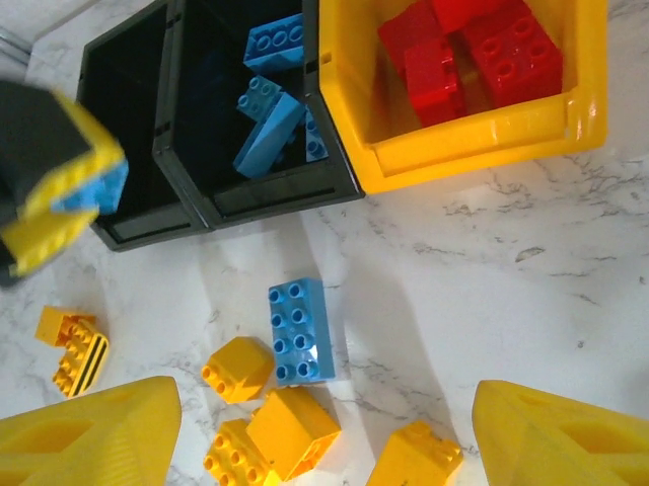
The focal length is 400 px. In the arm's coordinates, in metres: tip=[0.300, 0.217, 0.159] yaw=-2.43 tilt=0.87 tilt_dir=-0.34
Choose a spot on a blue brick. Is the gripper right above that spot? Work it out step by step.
Blue brick: pixel (302, 351)
Going straight down, the gripper lands at: (464, 382)
Error right in the image: about -0.090 m
Error up in the image: about 0.017 m
Image right, in the arm's axes = (cos(yaw), sin(yaw)) = (cos(-2.43), sin(-2.43)) = (-0.757, -0.653)
Image up, in the arm's axes = (-sin(yaw), cos(yaw)) = (0.653, -0.757)
Move = error right * image right + error up * image up = -0.090 * (-0.757, -0.653) + 0.017 * (0.653, -0.757) = (0.079, 0.046) m
Goal = tip + move = (0.300, 0.217) + (0.079, 0.046) = (0.379, 0.263) m
Distance to move = sqrt(0.079^2 + 0.046^2) = 0.091 m
Lined up (within 0.02 m)? 0.091 >= 0.02, so no
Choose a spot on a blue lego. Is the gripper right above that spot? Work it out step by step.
Blue lego: pixel (276, 43)
Going straight down, the gripper lands at: (464, 382)
Error right in the image: about -0.111 m
Error up in the image: about 0.248 m
Image right, in the arm's axes = (cos(yaw), sin(yaw)) = (cos(-2.43), sin(-2.43)) = (-0.757, -0.653)
Image up, in the arm's axes = (-sin(yaw), cos(yaw)) = (0.653, -0.757)
Move = error right * image right + error up * image up = -0.111 * (-0.757, -0.653) + 0.248 * (0.653, -0.757) = (0.246, -0.115) m
Goal = tip + move = (0.300, 0.217) + (0.246, -0.115) = (0.546, 0.102) m
Distance to move = sqrt(0.246^2 + (-0.115)^2) = 0.272 m
Lined up (within 0.02 m)? 0.272 >= 0.02, so no
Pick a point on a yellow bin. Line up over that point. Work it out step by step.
Yellow bin: pixel (395, 154)
Going straight down, the gripper lands at: (464, 382)
Error right in the image: about -0.015 m
Error up in the image: about 0.116 m
Image right, in the arm's axes = (cos(yaw), sin(yaw)) = (cos(-2.43), sin(-2.43)) = (-0.757, -0.653)
Image up, in the arm's axes = (-sin(yaw), cos(yaw)) = (0.653, -0.757)
Move = error right * image right + error up * image up = -0.015 * (-0.757, -0.653) + 0.116 * (0.653, -0.757) = (0.087, -0.078) m
Goal = tip + move = (0.300, 0.217) + (0.087, -0.078) = (0.387, 0.139) m
Distance to move = sqrt(0.087^2 + (-0.078)^2) = 0.117 m
Already lined up (within 0.02 m)? 0.117 >= 0.02, so no
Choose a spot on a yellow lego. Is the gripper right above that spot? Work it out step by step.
Yellow lego: pixel (291, 429)
Going straight down, the gripper lands at: (464, 382)
Error right in the image: about -0.089 m
Error up in the image: about -0.026 m
Image right, in the arm's axes = (cos(yaw), sin(yaw)) = (cos(-2.43), sin(-2.43)) = (-0.757, -0.653)
Image up, in the arm's axes = (-sin(yaw), cos(yaw)) = (0.653, -0.757)
Move = error right * image right + error up * image up = -0.089 * (-0.757, -0.653) + (-0.026) * (0.653, -0.757) = (0.050, 0.078) m
Goal = tip + move = (0.300, 0.217) + (0.050, 0.078) = (0.350, 0.295) m
Distance to move = sqrt(0.050^2 + 0.078^2) = 0.093 m
Lined up (within 0.02 m)? 0.093 >= 0.02, so no
